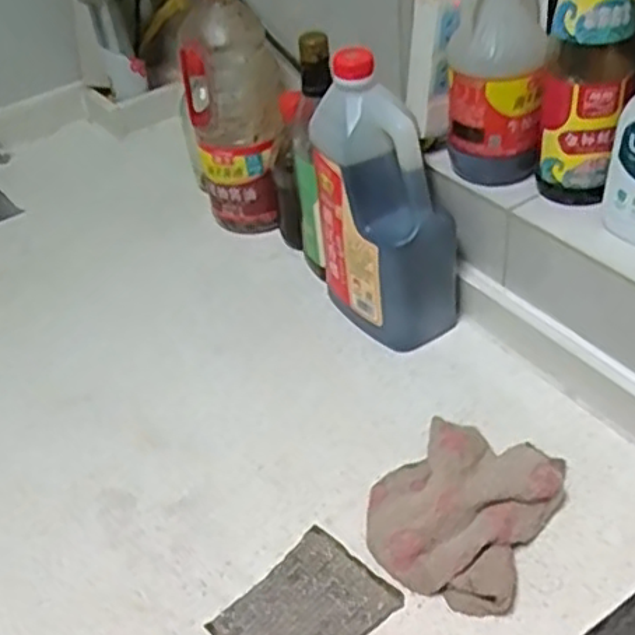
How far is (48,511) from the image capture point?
682mm

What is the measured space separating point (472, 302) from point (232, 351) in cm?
25.0

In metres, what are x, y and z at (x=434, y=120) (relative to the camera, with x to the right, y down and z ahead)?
(0.112, -0.188, 0.760)

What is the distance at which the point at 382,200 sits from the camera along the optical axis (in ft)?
2.357

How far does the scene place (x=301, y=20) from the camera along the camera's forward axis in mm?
1032

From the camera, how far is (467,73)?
2.222 ft

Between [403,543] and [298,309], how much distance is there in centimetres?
33.7

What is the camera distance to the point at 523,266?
2.456ft

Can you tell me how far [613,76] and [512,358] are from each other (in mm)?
265

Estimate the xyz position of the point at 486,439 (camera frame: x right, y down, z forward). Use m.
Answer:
(0.144, 0.104, 0.671)

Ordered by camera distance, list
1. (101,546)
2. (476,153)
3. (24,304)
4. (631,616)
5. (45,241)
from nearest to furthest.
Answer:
(631,616) < (101,546) < (476,153) < (24,304) < (45,241)

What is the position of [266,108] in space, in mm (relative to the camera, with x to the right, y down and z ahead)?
(-58, -239, 912)

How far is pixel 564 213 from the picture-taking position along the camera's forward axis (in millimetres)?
702

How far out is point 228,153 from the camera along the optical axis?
0.913 meters

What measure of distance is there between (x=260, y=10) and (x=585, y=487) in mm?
719

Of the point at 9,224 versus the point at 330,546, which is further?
the point at 9,224

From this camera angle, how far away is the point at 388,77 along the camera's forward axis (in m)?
0.758

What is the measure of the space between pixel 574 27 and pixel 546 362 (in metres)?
0.291

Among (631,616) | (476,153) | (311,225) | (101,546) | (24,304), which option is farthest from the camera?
(24,304)

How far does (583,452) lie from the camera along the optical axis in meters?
0.667

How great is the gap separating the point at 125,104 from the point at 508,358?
0.844 metres

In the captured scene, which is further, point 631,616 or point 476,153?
point 476,153

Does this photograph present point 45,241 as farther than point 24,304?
Yes
